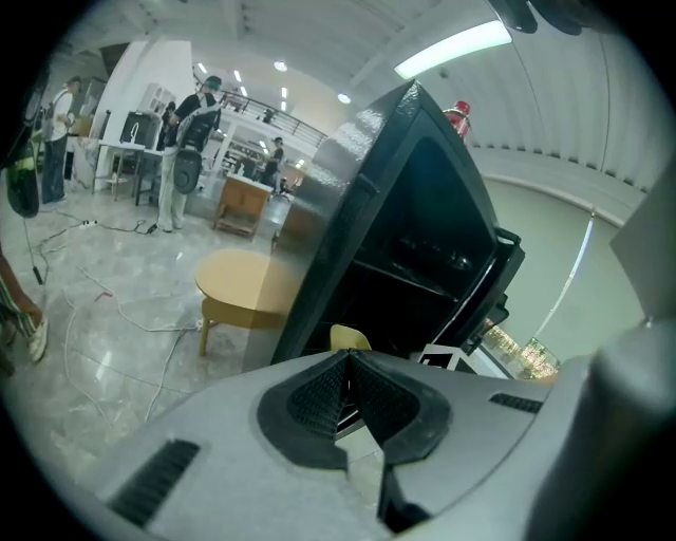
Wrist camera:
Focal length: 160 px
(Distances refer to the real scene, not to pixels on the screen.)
The distance separating pixel x=222, y=303 and pixel x=324, y=262 is roughly 67.3 cm.
Pixel x=340, y=257 is at a depth of 15.4 cm.
Pixel x=363, y=196 has a depth from the camera of 13.7 cm.
Between pixel x=457, y=306 and pixel x=324, y=262, the one that comes first in depth is pixel x=324, y=262.
Straight-line distance, pixel x=340, y=257 to pixel x=457, y=306: 34.8 cm.
Measured from the camera, the farther of pixel x=479, y=309 and pixel x=222, y=303 is pixel x=222, y=303.
distance from pixel x=479, y=309 to pixel x=363, y=196 is roughly 38.7 cm
